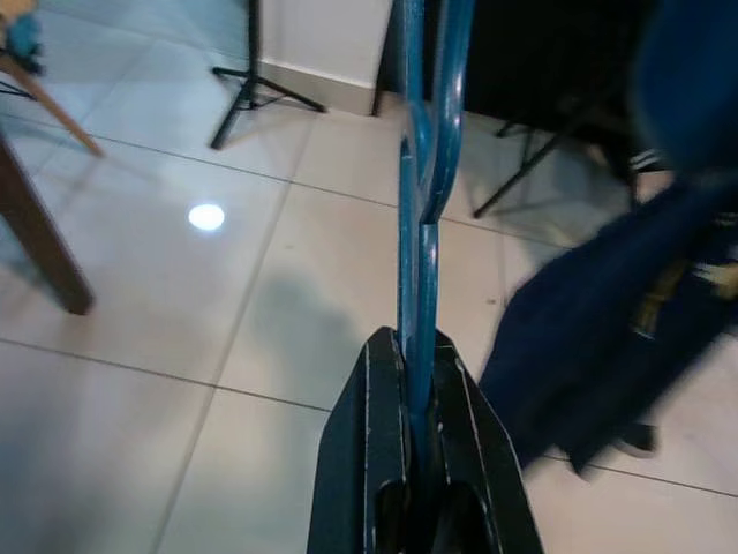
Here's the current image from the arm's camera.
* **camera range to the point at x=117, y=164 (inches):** 43.1
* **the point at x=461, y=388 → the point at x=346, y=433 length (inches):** 0.8
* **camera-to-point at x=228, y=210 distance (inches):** 42.9
